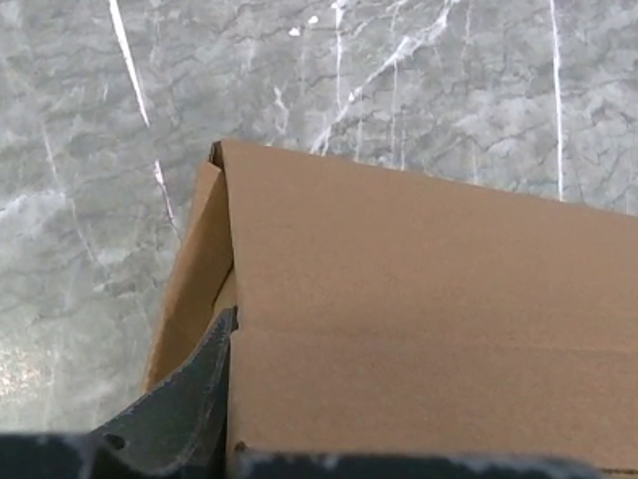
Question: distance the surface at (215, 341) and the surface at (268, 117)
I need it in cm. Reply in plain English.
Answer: The 3D distance between the surface at (215, 341) and the surface at (268, 117) comes to 14.4 centimetres.

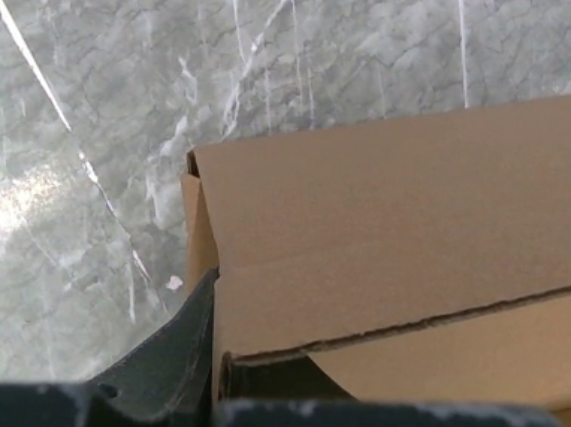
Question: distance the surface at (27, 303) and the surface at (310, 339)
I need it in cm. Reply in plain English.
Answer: The 3D distance between the surface at (27, 303) and the surface at (310, 339) comes to 16.8 centimetres.

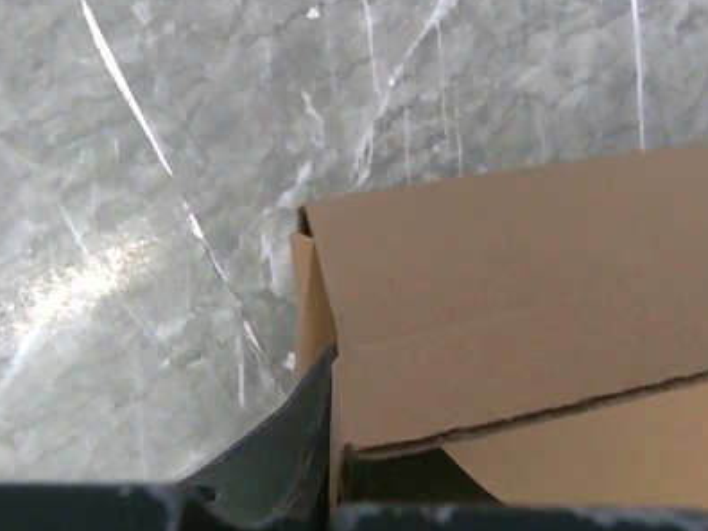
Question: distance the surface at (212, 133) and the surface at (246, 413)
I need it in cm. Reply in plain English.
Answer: The 3D distance between the surface at (212, 133) and the surface at (246, 413) comes to 9.6 centimetres.

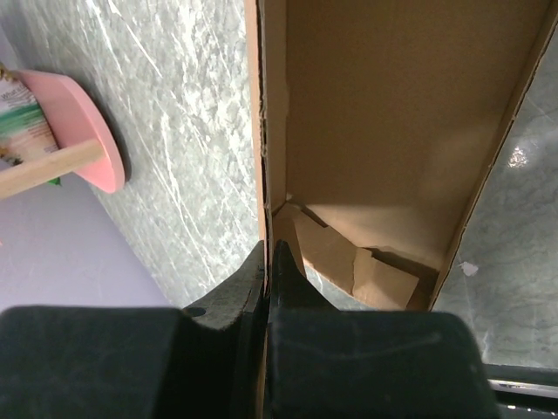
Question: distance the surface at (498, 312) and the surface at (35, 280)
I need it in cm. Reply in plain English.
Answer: The 3D distance between the surface at (498, 312) and the surface at (35, 280) comes to 78.2 centimetres.

